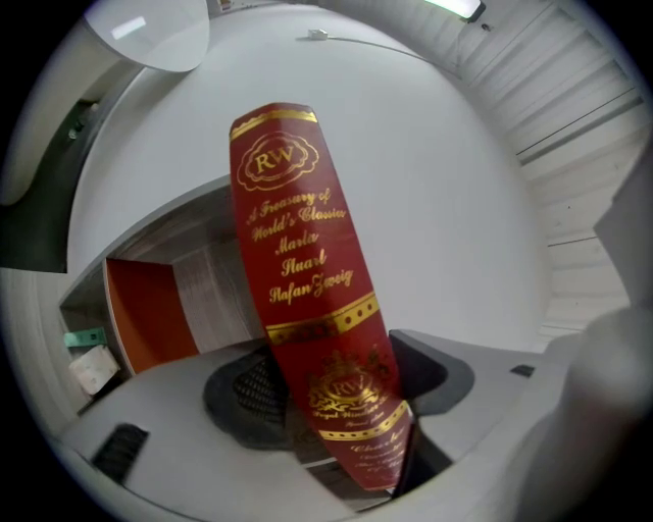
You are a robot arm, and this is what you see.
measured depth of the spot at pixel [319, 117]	278 mm
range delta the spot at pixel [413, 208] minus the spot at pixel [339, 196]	241 mm
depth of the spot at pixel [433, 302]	295 mm
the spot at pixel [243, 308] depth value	209 mm
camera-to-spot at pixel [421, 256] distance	297 mm
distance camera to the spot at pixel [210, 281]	201 mm
